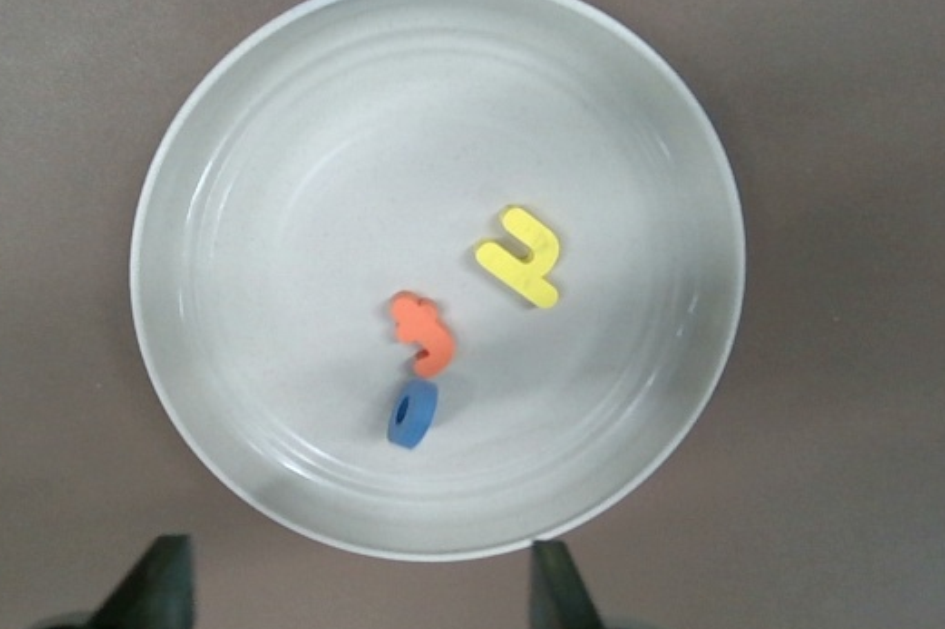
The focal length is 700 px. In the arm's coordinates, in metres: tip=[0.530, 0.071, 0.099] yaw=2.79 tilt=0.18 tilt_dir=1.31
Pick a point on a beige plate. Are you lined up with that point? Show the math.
Beige plate: pixel (283, 165)
Spot straight below the gripper: (375, 394)
Offset right in the picture ≈ -0.027 m
Offset up in the picture ≈ 0.084 m
Picture right, in the arm's axes = (cos(yaw), sin(yaw)) = (cos(2.79), sin(2.79)) = (-0.939, 0.344)
Picture up, in the arm's axes = (-sin(yaw), cos(yaw)) = (-0.344, -0.939)
Move = offset right × picture right + offset up × picture up = -0.027 × (-0.939, 0.344) + 0.084 × (-0.344, -0.939) = (-0.004, -0.088) m
Goal = tip + move = (0.530, 0.071) + (-0.004, -0.088) = (0.526, -0.017) m
Distance to move = √((-0.004)² + (-0.088)²) = 0.088 m
Lined up (within 0.02 m)? 0.088 ≥ 0.02, so no
